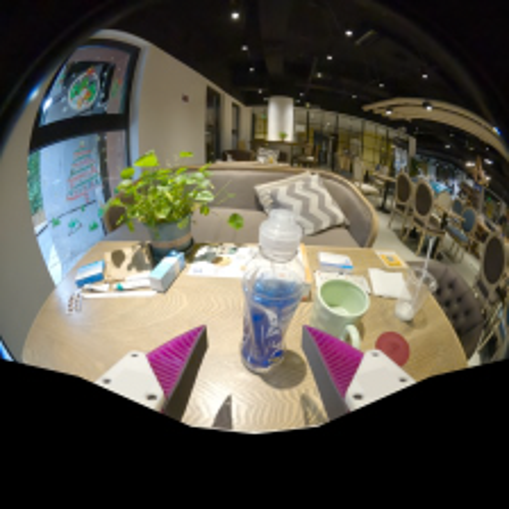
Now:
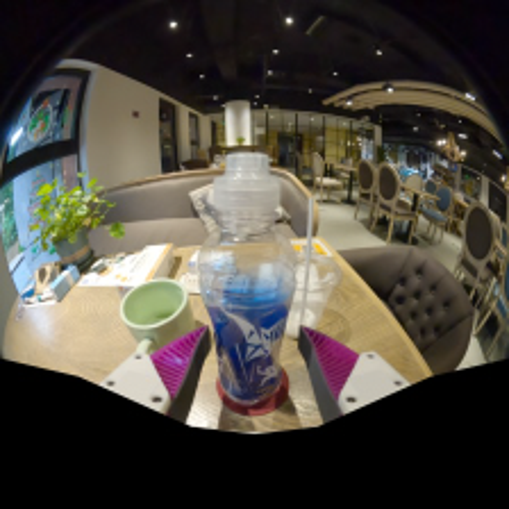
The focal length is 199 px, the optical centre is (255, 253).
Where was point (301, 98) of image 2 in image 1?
[342, 102]
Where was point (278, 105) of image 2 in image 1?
[319, 105]
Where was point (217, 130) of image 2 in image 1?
[256, 122]
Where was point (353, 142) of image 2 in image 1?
[387, 149]
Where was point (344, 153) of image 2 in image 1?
[378, 159]
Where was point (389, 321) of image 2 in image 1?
[442, 315]
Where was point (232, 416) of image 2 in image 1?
hidden
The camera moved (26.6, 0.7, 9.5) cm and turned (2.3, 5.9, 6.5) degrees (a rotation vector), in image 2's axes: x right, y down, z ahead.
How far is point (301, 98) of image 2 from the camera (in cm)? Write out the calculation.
In image 1: (342, 102)
Lens distortion: too large to triangulate
Depth ≈ 438.0 cm
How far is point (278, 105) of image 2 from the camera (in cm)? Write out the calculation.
In image 1: (319, 105)
Lens distortion: too large to triangulate
Depth ≈ 453.5 cm
